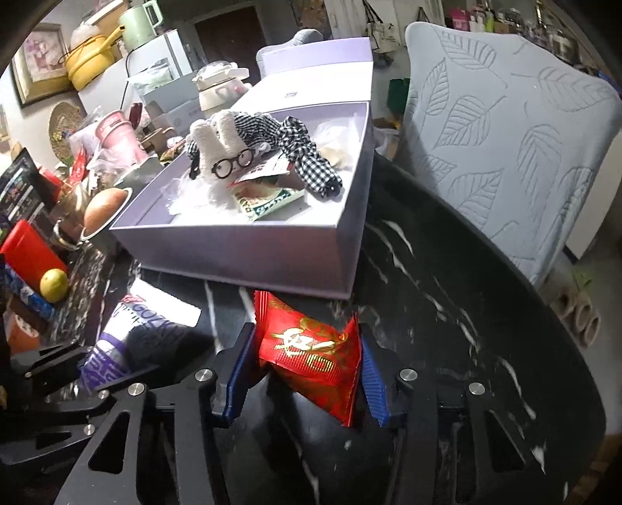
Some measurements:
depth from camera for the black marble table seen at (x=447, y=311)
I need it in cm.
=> 12.3 centimeters.
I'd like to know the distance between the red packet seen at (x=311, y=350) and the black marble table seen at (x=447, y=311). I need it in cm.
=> The distance is about 8.7 centimeters.
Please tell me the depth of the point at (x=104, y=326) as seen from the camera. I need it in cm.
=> Roughly 17.5 centimeters.
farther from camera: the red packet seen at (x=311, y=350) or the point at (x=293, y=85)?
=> The point at (x=293, y=85), by depth.
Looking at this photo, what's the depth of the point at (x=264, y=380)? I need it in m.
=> It's 0.122 meters away.
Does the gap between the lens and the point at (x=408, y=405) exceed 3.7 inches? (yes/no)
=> No.
